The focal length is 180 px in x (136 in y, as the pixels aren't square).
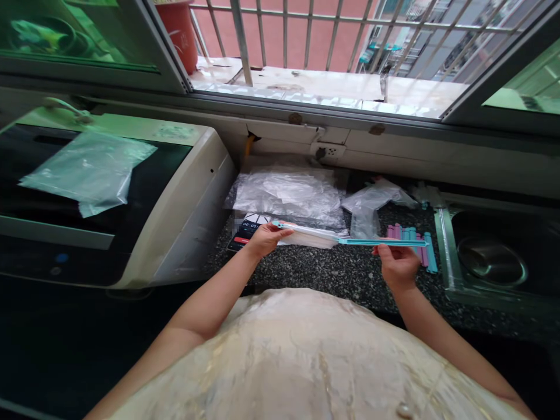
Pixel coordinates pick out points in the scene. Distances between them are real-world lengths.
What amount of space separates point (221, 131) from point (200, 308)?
71.9 cm

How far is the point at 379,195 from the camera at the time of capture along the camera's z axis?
608mm

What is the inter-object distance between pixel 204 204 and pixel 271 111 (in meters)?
0.425

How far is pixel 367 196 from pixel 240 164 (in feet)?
1.637

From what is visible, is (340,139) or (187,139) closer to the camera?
(187,139)

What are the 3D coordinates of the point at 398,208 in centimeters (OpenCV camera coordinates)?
(41.4, -0.7, 61.8)

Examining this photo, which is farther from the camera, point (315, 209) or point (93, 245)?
point (315, 209)

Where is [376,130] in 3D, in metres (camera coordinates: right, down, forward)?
(0.281, -0.305, 0.517)

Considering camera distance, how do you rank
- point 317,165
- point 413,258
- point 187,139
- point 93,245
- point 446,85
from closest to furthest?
point 413,258 < point 93,245 < point 187,139 < point 317,165 < point 446,85

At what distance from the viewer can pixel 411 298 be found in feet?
0.947

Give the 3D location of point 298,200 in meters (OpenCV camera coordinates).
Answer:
(0.060, -0.039, 0.583)

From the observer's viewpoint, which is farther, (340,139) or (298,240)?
(340,139)

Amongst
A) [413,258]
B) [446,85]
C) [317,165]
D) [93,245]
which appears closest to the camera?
[413,258]

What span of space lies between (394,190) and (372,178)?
4.44 inches

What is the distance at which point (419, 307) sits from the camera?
0.930 feet

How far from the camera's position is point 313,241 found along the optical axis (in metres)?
0.384

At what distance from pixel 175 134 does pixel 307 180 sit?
1.353 feet

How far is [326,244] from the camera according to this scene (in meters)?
0.384

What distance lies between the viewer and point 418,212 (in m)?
0.605

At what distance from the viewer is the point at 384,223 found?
1.929 ft

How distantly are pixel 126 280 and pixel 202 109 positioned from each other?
669 mm

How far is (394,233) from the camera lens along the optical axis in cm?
54.7

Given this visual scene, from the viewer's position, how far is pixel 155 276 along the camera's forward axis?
0.459m
